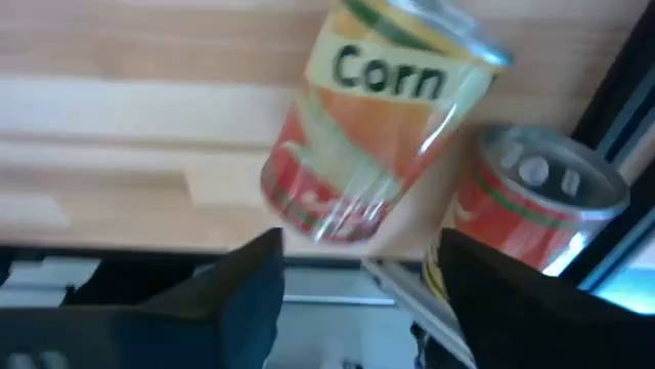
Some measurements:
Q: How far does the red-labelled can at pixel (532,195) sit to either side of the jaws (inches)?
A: 3.2 to the right
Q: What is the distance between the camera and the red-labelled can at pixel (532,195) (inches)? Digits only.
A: 5.9
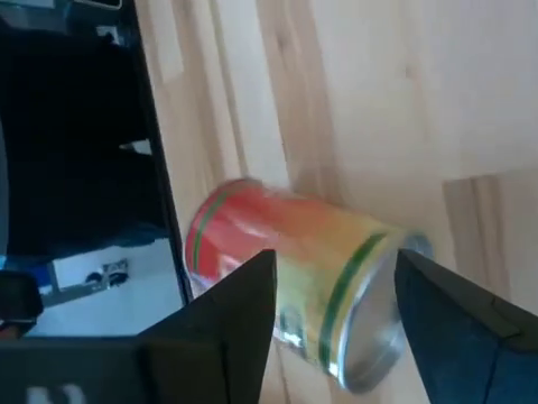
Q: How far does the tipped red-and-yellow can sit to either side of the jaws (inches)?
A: 0.5 to the left
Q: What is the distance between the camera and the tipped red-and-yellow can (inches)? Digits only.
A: 5.3
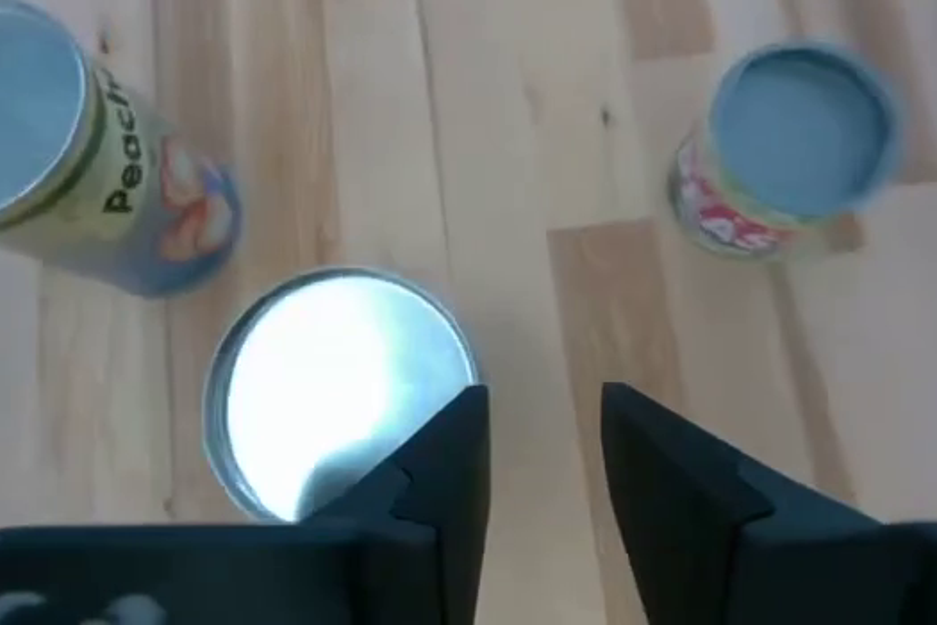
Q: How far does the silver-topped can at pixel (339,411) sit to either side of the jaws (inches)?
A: 1.9 to the left
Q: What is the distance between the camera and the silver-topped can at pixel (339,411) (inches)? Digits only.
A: 5.6
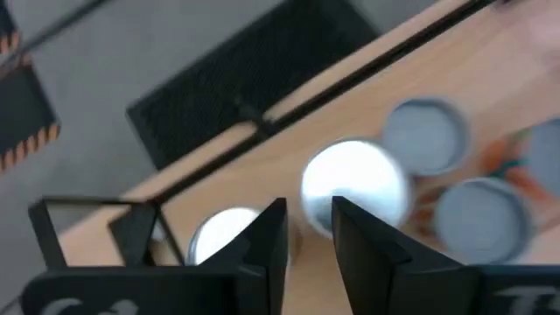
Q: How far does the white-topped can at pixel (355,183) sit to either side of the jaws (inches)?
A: 1.4 to the right
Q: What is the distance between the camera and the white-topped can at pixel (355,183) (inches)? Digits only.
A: 7.1
